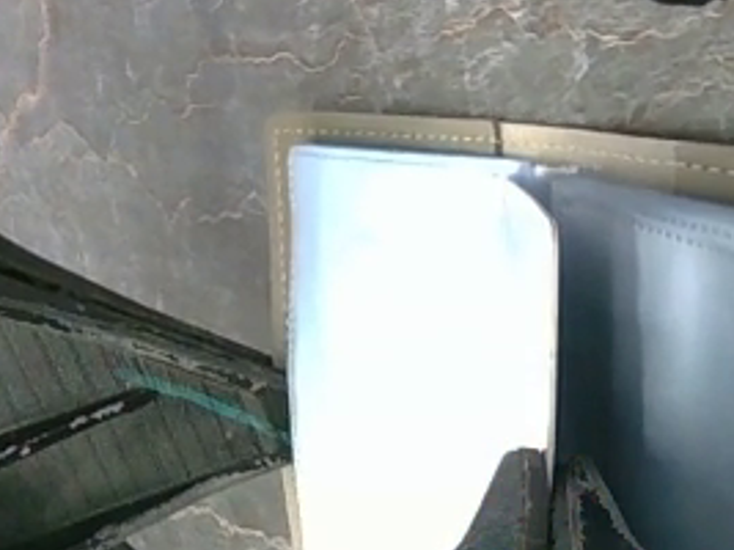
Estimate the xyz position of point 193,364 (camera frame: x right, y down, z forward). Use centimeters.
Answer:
(-3.2, 1.7, 21.5)

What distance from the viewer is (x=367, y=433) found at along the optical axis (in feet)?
0.657

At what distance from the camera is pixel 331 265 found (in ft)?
0.666

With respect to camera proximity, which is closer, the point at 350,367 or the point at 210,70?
the point at 350,367

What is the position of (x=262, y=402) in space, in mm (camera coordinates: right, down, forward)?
(-20, 25, 218)

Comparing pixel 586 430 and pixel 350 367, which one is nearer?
pixel 586 430

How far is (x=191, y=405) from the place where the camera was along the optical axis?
21.7 centimetres

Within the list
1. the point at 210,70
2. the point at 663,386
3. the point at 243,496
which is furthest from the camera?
the point at 243,496

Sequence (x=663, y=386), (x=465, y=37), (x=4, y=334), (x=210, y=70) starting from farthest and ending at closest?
1. (x=210, y=70)
2. (x=4, y=334)
3. (x=465, y=37)
4. (x=663, y=386)

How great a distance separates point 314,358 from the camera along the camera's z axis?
209 mm

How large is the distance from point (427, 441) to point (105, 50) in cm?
16.8

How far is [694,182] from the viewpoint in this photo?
0.146m

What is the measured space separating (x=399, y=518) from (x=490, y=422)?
34 millimetres

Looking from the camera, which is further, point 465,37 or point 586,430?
point 465,37

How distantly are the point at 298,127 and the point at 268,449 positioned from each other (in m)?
0.067

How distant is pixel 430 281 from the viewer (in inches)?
7.20

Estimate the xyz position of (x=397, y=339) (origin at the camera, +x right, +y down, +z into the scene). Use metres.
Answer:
(0.006, 0.011, 0.191)

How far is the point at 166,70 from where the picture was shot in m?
0.280

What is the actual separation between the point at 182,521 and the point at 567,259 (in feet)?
0.645

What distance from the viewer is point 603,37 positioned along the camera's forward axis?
15.9 cm

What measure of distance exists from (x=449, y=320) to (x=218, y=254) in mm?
104

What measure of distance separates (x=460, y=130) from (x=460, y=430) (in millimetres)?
52

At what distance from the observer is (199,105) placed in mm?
268
